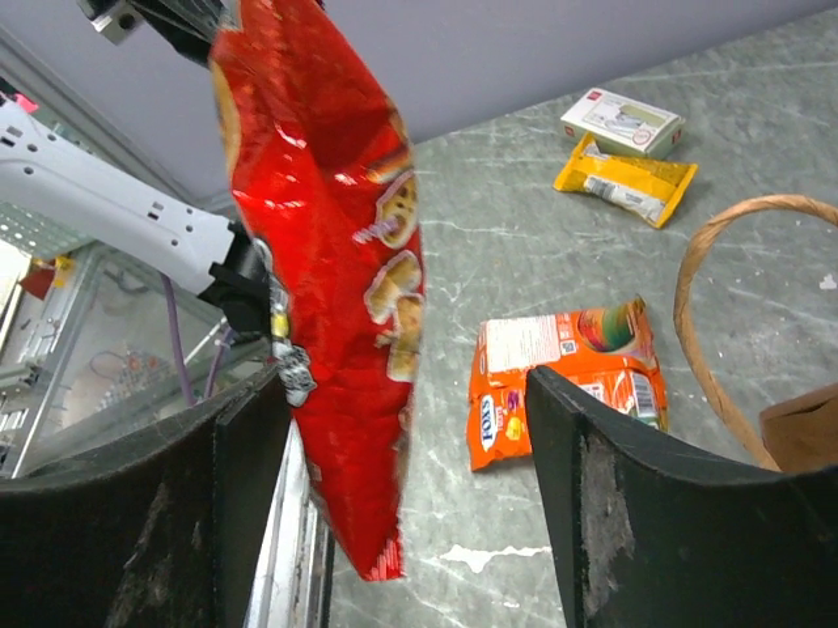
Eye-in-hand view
For the orange packet at (600, 347) versus the red snack packet at (316, 136), the item nearer the tool tip is the red snack packet.
Compared with the jaws, the brown pouch at (799, 425) is off to the right.
